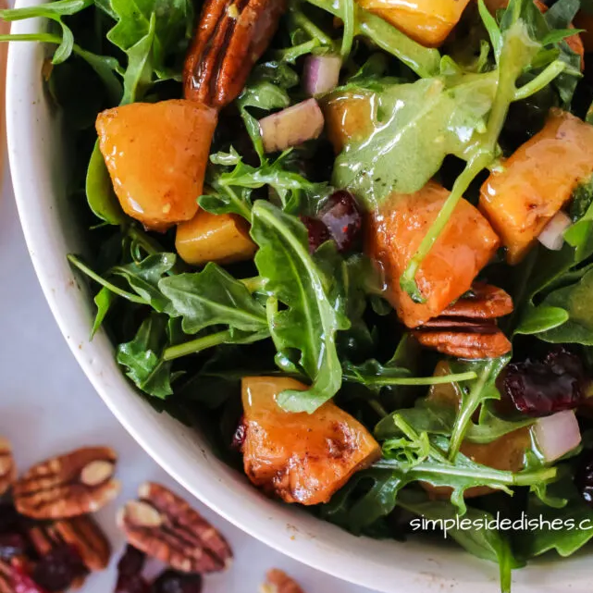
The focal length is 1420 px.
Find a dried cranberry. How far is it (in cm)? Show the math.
Pixel: (544, 384)
Opposite edges: (501, 393), (586, 375)
Span in the image = sqrt((586 - 501)^2 + (393 - 375)^2) = 87 px
Real span ≈ 1.7 cm
Distance from the camera = focal length * real span / span in the image = 1420 * 1.7 / 87 = 27.7 cm
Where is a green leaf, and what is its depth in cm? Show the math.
Pixel: (300, 304)
Opposite edges: (271, 204), (320, 404)
Span in the image = sqrt((320 - 271)^2 + (404 - 204)^2) = 206 px
Real span ≈ 4.1 cm
Distance from the camera = focal length * real span / span in the image = 1420 * 4.1 / 206 = 28.3 cm
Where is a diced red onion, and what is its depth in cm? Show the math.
Pixel: (291, 126)
Opposite edges: (262, 141), (321, 112)
Span in the image = sqrt((321 - 262)^2 + (141 - 112)^2) = 66 px
Real span ≈ 1.3 cm
Distance from the camera = focal length * real span / span in the image = 1420 * 1.3 / 66 = 28.0 cm
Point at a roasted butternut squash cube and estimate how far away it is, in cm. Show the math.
Pixel: (540, 179)
Opposite edges: (498, 232), (589, 124)
Span in the image = sqrt((589 - 498)^2 + (232 - 124)^2) = 141 px
Real span ≈ 2.8 cm
Distance from the camera = focal length * real span / span in the image = 1420 * 2.8 / 141 = 28.2 cm
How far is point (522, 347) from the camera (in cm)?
30.1
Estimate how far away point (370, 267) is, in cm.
29.0
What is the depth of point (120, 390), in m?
0.291
